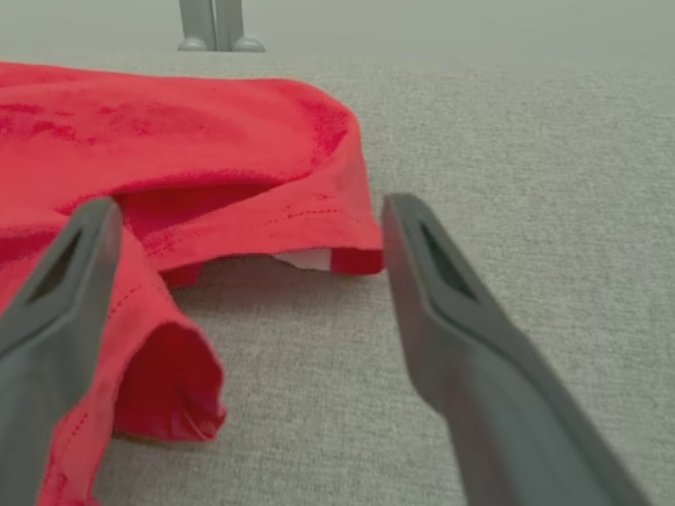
Determine the additional camera distance of the point at (235, 37) over the point at (548, 205). Round it. Use a full sentence. Answer: From the camera, the point at (235, 37) is more distant than the point at (548, 205) by 46 centimeters.
Please report the distance between the lens and the point at (377, 12). Round it. Use a full sentence. Answer: In this image, the depth of the point at (377, 12) is roughly 72 centimeters.
Which of the point at (531, 384) and the point at (117, 466) is at the greater distance from the camera? Use a full sentence. Answer: When the point at (531, 384) and the point at (117, 466) are compared by camera distance, the farther is the point at (117, 466).
Depth reading at the point at (520, 208)? Round it. Use a full sentence. Answer: From where the picture was taken, the point at (520, 208) is about 29 centimeters away.
Does the point at (551, 477) sit beyond the 9 centimeters mark from the camera? Answer yes or no. Answer: no
The point at (531, 384) from the point at (520, 208), distance? Round it. Use a full sentence. Answer: The distance of the point at (531, 384) from the point at (520, 208) is about 22 centimeters.
